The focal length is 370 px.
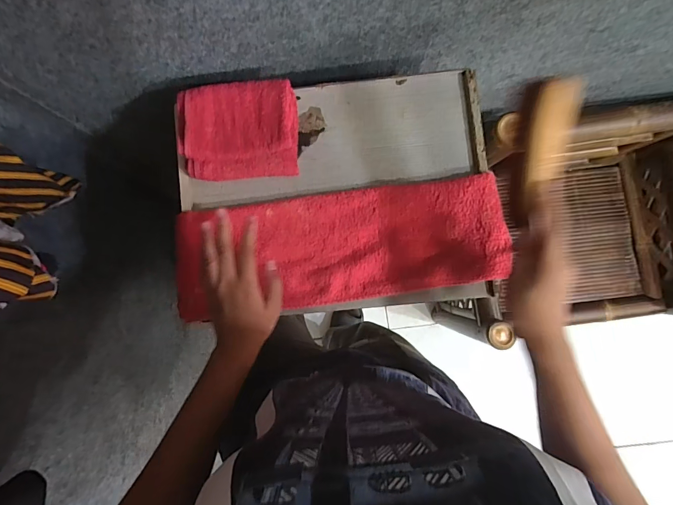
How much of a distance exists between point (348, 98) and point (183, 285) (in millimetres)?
327

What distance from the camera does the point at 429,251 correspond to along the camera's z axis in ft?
1.562

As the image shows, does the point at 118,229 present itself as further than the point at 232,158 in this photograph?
Yes

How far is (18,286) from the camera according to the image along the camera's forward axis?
0.269 meters

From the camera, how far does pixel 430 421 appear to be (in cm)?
28.0

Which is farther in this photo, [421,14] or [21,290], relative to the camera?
[421,14]

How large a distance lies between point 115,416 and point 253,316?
441 millimetres

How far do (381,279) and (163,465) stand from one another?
1.004ft

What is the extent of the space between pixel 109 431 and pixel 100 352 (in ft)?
0.441

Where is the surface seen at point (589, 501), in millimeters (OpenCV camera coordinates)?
(143, 141, 223)

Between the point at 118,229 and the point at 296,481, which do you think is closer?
the point at 296,481

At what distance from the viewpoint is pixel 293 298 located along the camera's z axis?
473 millimetres

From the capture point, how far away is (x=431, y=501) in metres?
0.213

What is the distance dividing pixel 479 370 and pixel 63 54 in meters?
1.311

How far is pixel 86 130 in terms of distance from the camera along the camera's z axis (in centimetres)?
57.0

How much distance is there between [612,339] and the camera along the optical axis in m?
1.696

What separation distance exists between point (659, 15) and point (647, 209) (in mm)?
714

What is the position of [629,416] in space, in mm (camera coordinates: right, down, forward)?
(1210, 675, 1637)

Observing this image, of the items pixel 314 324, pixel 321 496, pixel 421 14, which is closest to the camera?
pixel 321 496

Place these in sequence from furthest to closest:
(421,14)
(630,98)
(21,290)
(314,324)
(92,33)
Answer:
(314,324), (630,98), (421,14), (92,33), (21,290)

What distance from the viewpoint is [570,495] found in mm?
220

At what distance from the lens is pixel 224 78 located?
49.8 cm

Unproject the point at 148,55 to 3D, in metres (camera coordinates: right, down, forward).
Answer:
(-0.226, -0.236, 0.428)
